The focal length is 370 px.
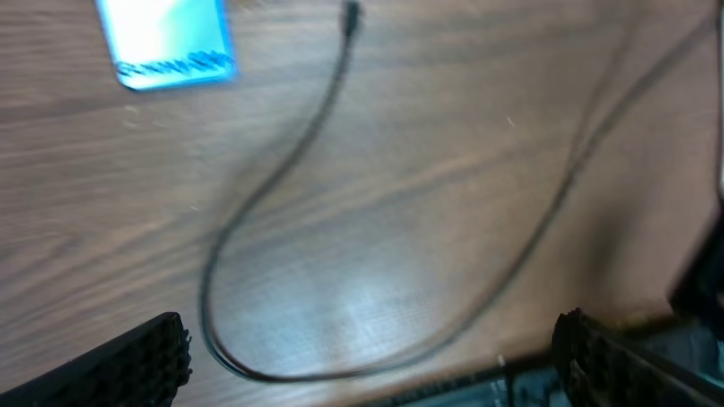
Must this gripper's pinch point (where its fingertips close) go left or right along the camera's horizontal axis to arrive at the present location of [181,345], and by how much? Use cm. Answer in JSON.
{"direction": "left", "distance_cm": 4.4}

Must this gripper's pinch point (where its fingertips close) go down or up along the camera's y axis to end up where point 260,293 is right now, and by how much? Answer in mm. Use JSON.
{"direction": "down", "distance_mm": 38}

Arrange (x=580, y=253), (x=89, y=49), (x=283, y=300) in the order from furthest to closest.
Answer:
(x=580, y=253) > (x=283, y=300) > (x=89, y=49)

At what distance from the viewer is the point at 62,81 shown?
0.240m

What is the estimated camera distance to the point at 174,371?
0.289 ft

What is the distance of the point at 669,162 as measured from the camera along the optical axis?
0.342 m

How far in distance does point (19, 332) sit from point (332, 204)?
249 millimetres

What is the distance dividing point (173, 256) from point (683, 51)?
46.1 cm

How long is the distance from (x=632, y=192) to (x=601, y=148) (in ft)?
0.193

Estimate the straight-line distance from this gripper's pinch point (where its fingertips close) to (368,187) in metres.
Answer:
0.204

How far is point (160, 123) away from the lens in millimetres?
256

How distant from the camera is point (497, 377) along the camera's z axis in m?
0.347

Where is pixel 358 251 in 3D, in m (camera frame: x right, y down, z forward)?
(-0.004, 0.039, 0.304)

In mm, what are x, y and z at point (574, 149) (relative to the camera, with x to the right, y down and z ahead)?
(185, -48, 321)

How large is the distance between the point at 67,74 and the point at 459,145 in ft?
0.928

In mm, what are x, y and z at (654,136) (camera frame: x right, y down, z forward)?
(266, -62, 333)

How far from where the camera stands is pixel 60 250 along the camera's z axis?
0.860 ft

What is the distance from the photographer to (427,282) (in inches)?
12.70

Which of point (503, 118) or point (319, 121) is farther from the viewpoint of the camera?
point (503, 118)

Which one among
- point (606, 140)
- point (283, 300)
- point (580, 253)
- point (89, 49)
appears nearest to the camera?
point (89, 49)

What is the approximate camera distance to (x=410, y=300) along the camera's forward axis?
324 mm

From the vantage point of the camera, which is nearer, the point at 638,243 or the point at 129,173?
the point at 129,173

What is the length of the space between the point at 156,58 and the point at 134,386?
0.230 m

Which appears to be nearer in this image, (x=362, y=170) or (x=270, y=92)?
(x=270, y=92)

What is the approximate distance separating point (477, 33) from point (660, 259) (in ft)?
0.962

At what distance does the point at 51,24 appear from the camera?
0.232 metres

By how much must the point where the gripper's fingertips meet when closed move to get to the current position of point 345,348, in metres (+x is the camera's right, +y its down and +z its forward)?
(-0.015, 0.093, 0.227)
